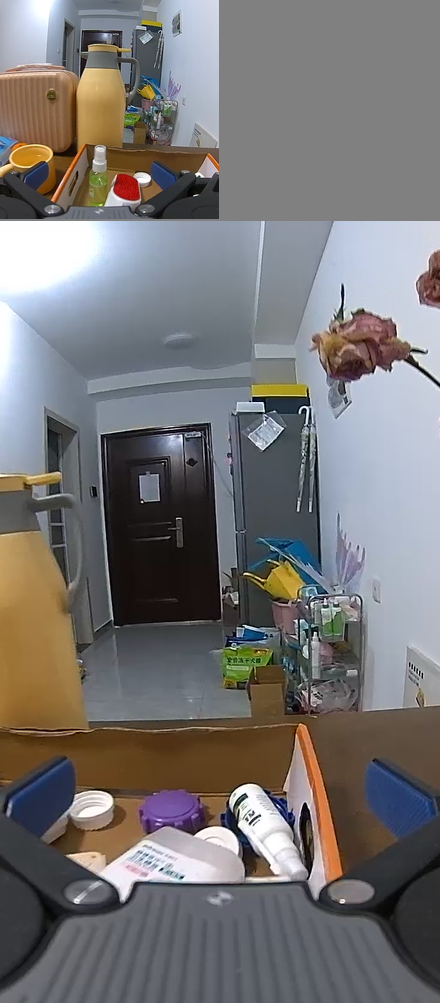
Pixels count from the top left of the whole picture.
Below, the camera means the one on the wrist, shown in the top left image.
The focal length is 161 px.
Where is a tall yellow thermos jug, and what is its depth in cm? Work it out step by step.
Location: (101, 104)
Opposite edges: (76, 93), (126, 106)
Apparent span = √((126 - 76)² + (106 - 93)²) = 52 px
Physical span ≈ 13.9 cm
Depth = focal length × physical span / apparent span = 161 × 13.9 / 52 = 43.0 cm
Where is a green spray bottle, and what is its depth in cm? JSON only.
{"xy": [98, 179], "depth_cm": 25.0}
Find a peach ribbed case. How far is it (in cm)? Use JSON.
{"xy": [28, 108], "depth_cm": 40.5}
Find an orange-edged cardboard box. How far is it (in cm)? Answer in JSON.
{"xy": [146, 156], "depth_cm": 37.2}
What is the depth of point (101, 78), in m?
0.39
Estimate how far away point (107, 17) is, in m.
3.83
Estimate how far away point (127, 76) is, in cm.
419.1
